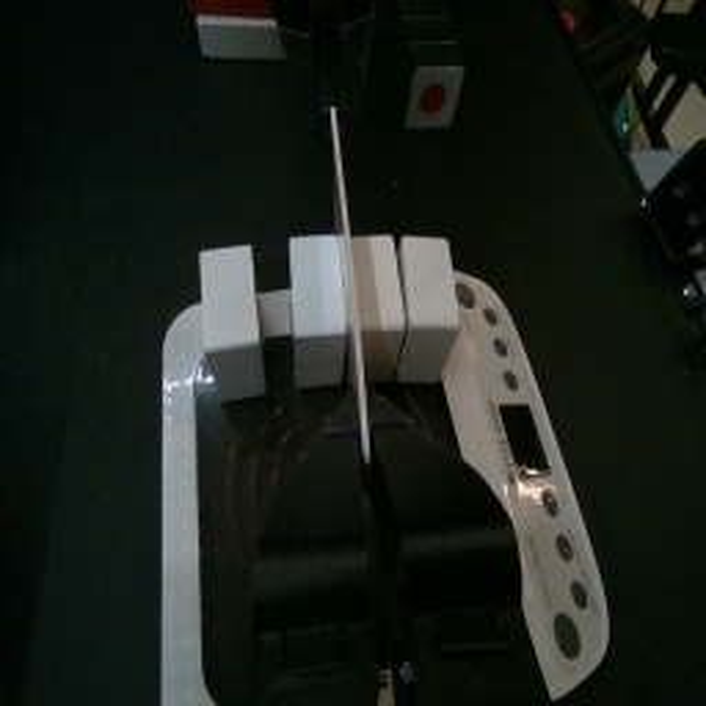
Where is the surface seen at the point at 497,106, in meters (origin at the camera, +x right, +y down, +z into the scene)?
(0.098, -0.128, 0.294)

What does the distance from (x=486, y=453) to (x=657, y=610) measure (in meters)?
0.088

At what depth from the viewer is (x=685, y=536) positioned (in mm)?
198

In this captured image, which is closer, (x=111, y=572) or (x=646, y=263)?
(x=111, y=572)

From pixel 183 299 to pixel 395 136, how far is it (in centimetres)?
15.1

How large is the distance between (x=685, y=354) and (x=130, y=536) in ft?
0.934

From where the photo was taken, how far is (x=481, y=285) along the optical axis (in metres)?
0.232

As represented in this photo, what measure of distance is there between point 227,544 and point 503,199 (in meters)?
0.212

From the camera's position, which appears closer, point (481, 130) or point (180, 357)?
point (180, 357)

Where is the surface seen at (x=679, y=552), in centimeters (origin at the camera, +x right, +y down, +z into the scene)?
(14.8, 6.7, 19.5)

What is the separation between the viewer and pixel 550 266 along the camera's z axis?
0.815ft

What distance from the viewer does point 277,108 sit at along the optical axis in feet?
0.886

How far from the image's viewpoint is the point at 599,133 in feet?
0.965

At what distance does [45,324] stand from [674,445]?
1.021 feet

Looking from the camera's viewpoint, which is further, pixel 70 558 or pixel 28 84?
pixel 28 84

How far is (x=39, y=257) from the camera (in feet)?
0.710

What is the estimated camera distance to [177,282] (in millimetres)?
219

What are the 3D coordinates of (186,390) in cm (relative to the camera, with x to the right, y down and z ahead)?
(-7.4, 1.1, 18.9)

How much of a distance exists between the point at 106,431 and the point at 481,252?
0.203m

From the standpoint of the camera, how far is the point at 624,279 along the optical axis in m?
0.250

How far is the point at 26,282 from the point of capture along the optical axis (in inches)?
8.30
